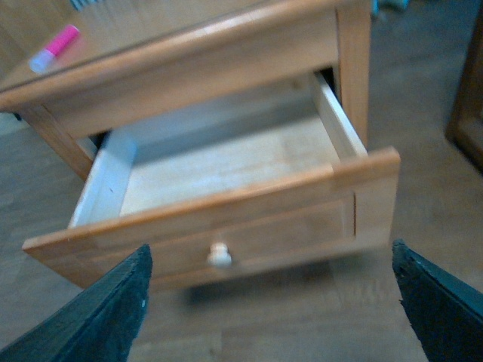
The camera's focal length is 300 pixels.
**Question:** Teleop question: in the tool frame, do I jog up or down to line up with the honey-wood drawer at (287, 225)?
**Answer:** In gripper coordinates, pointing straight at the honey-wood drawer at (287, 225) requires the gripper to move down.

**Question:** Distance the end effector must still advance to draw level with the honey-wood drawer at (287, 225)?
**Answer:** Only counting the approach direction, the honey-wood drawer at (287, 225) is forward of the fingertip plane by 16.6cm.

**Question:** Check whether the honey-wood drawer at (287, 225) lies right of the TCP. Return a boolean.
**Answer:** true

